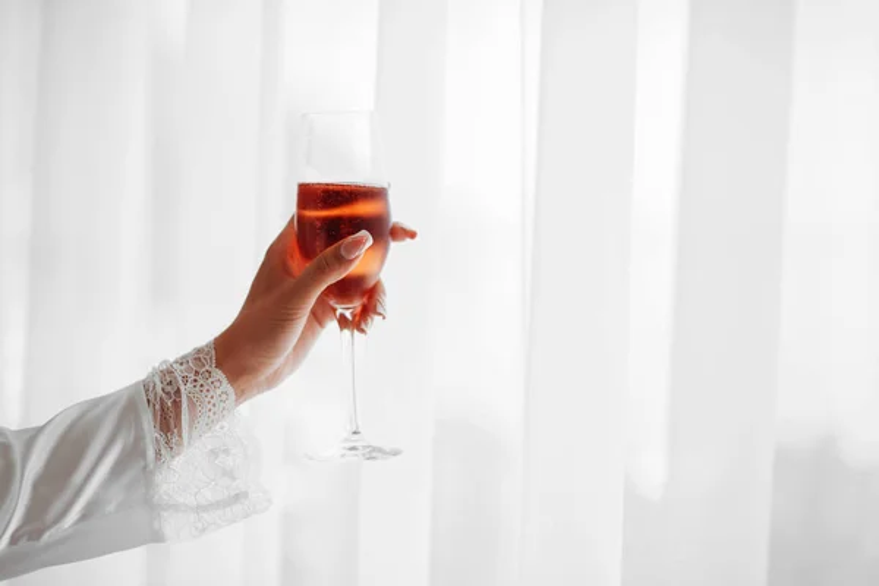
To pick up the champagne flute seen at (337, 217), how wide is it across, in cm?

approximately 6.0 cm

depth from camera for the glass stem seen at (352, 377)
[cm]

approximately 83.1 cm

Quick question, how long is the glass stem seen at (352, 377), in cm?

approximately 7.5 cm

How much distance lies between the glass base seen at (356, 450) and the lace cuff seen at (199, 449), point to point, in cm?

approximately 14.2 cm

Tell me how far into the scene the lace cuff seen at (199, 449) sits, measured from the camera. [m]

approximately 0.909 m

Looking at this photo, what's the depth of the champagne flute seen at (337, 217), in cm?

approximately 79.6 cm

